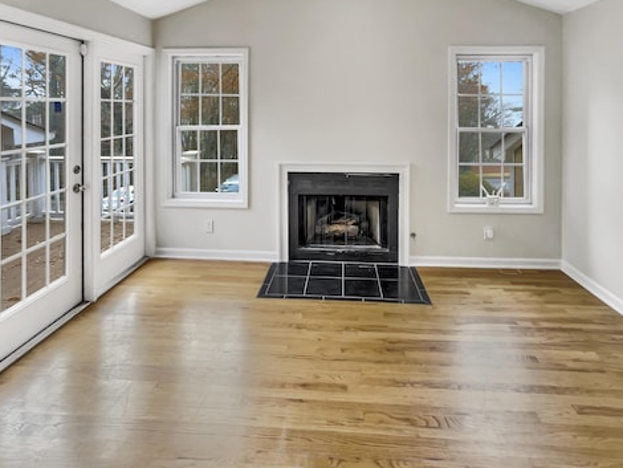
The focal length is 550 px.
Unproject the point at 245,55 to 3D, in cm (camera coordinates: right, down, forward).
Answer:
(-61, -166, 500)

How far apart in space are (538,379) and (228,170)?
3422 mm

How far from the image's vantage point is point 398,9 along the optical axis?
4827 mm

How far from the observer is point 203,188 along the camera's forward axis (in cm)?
537

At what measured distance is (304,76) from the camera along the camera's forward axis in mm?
4987

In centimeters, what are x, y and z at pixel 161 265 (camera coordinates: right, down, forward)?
(-138, 29, 509)

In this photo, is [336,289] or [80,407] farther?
[336,289]

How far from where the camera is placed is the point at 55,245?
3695 millimetres

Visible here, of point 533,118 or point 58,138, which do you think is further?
point 533,118

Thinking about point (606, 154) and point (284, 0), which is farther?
point (284, 0)

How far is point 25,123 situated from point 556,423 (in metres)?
3.20

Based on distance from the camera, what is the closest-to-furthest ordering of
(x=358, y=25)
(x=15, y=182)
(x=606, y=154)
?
(x=15, y=182) → (x=606, y=154) → (x=358, y=25)

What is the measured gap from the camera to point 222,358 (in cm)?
317

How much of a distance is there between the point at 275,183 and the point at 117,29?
1.86 metres

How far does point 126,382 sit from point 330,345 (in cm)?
117

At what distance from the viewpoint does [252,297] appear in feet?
13.9

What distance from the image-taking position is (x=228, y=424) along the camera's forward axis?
2.48m

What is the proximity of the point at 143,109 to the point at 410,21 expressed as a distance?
8.37 feet

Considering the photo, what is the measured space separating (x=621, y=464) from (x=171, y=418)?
1.88m

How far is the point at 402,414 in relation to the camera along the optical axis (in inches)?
101

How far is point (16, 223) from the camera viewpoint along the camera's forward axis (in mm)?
3190

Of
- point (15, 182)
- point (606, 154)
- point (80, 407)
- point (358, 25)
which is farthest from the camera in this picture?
point (358, 25)

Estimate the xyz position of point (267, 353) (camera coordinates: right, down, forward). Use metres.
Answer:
(-0.26, 0.69, 3.24)
